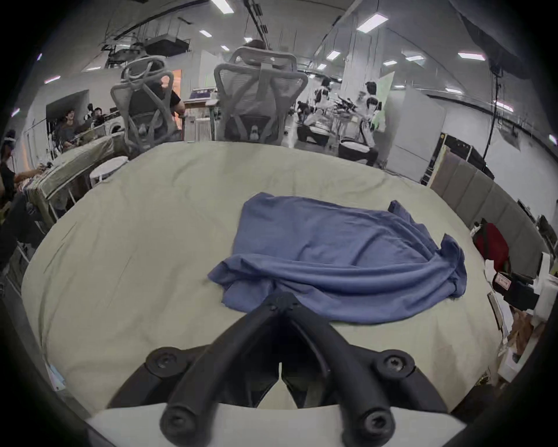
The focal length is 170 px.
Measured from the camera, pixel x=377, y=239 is 37.1 cm away.
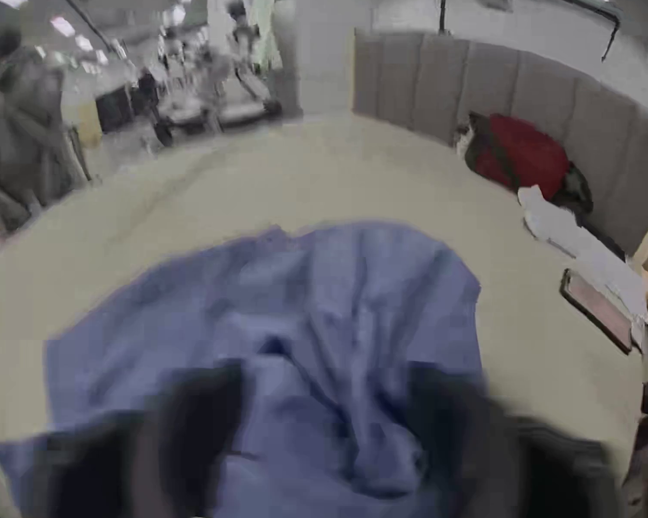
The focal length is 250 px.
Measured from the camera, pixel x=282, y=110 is 233.8 cm away.
